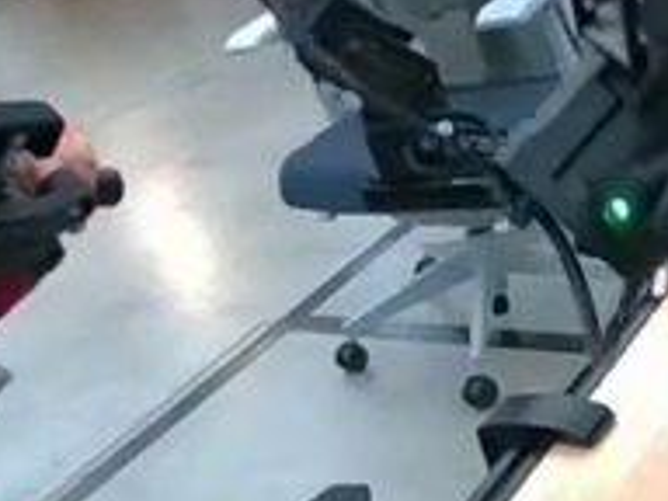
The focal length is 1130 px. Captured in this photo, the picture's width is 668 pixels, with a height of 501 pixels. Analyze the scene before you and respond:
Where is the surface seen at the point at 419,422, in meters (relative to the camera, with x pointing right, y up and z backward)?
(0.169, -0.337, -2.174)

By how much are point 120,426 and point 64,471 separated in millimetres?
167

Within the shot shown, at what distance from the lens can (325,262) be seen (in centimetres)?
307.3

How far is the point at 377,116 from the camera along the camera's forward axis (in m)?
0.81

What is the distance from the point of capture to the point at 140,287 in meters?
3.34

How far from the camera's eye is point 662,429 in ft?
1.59

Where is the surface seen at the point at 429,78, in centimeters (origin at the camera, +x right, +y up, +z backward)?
(6.7, 11.7, -78.3)

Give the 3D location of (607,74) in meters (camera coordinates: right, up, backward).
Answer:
(0.102, 0.065, -0.418)

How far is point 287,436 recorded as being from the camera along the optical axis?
229.9 centimetres

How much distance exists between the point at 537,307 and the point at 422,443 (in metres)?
0.47

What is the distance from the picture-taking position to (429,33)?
227.1 cm

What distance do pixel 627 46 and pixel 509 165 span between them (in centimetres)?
6.5

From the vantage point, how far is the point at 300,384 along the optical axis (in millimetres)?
2485

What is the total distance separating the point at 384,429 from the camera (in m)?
2.19

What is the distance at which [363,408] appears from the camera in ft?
7.55
